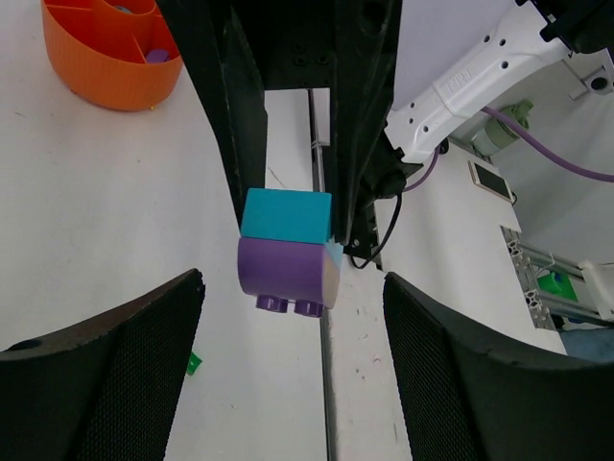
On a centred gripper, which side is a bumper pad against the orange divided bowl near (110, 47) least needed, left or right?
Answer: Right.
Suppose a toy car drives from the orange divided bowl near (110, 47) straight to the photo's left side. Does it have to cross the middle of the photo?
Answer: No.
